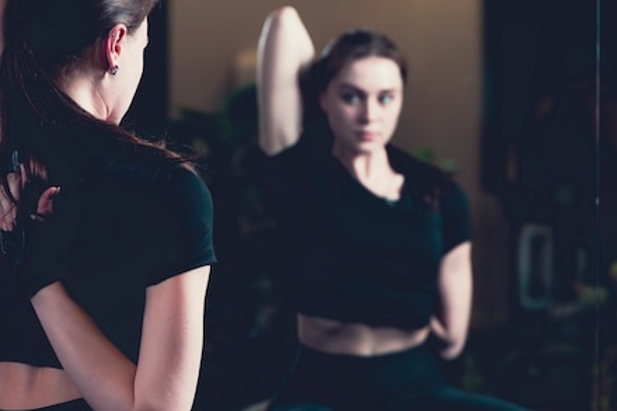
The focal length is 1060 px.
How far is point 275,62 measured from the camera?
241 cm

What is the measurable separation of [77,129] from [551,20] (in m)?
1.28

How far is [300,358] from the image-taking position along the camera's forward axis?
246cm

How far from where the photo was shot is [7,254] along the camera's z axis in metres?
1.83

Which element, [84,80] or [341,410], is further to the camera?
[341,410]

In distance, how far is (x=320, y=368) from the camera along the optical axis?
244 centimetres

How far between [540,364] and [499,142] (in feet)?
1.80

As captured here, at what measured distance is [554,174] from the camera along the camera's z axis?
2610 millimetres

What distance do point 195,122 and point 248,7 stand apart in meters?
0.29

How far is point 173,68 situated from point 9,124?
1.87ft

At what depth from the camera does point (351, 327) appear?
7.99ft

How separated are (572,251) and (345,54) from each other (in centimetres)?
75

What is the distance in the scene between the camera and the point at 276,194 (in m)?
2.46

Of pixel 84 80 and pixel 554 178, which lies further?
pixel 554 178

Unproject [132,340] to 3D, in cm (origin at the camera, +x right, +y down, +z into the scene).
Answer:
(-29, 22, 173)

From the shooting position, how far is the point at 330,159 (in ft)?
8.04

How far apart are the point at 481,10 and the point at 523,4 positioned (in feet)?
0.38

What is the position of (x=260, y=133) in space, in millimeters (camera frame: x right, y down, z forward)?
(-112, -166, 2448)

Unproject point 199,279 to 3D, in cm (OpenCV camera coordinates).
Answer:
(-18, 12, 174)

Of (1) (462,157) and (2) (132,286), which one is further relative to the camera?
(1) (462,157)

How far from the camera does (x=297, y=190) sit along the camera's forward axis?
2.45 m
